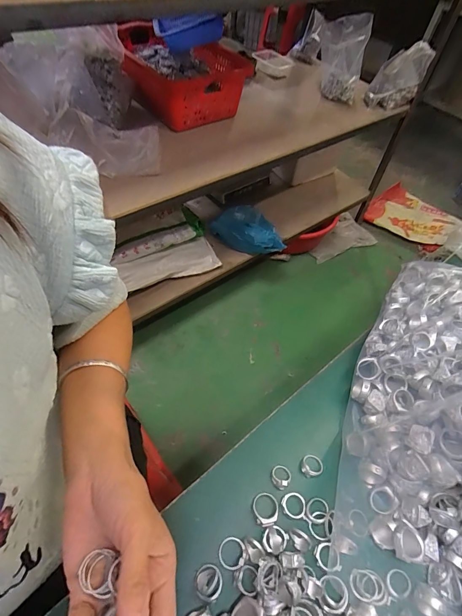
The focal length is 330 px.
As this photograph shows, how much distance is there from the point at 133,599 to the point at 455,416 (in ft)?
0.98

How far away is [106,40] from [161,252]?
2.062 ft

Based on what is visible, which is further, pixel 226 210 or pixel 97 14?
pixel 226 210

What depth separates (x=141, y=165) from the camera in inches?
33.62

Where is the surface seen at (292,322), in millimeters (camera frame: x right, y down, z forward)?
(240, 57, 1281)

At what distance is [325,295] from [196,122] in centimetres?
81.3

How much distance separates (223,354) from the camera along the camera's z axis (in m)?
1.19

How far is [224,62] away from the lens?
1041 mm

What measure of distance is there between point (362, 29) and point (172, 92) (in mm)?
559

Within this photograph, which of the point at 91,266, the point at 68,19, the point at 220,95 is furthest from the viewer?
the point at 220,95

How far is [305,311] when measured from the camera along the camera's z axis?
1.32 m

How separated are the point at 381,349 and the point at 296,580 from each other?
9.97 inches

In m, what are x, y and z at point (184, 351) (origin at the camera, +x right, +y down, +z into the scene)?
(-0.164, 0.155, 1.165)

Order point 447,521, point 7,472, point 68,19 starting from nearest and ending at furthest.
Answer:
point 7,472 < point 447,521 < point 68,19

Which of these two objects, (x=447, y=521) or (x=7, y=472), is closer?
(x=7, y=472)

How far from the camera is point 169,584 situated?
221mm

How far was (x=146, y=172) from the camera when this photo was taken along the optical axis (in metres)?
0.84

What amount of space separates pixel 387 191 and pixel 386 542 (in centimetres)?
172.3

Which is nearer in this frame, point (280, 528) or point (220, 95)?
point (280, 528)

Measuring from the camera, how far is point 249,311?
1.31 m

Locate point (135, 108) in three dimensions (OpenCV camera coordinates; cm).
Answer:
(-30.5, -63.9, 104.7)

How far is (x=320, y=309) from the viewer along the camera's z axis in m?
1.33

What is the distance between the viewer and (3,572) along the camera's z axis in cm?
20.1
